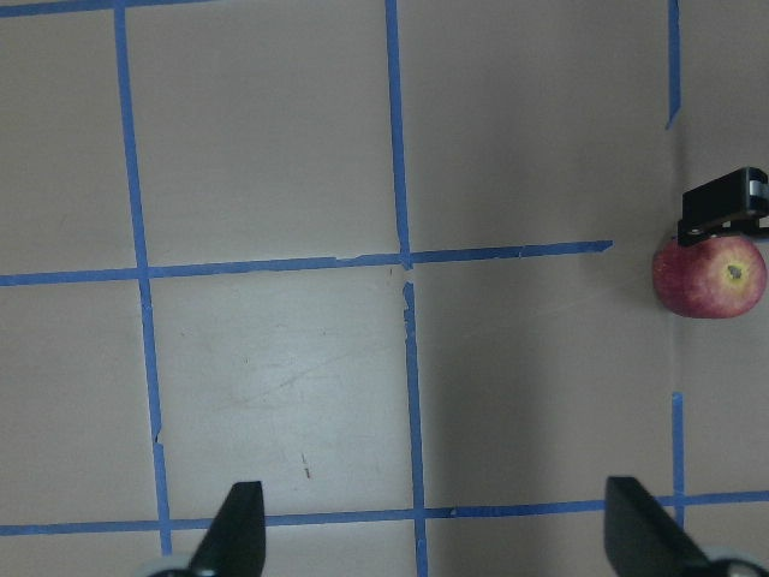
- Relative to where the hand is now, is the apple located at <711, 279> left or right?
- Right
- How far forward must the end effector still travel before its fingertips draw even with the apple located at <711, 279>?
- Around 28.3 centimetres
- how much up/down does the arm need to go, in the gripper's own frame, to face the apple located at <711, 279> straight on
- Up: 3.5 centimetres
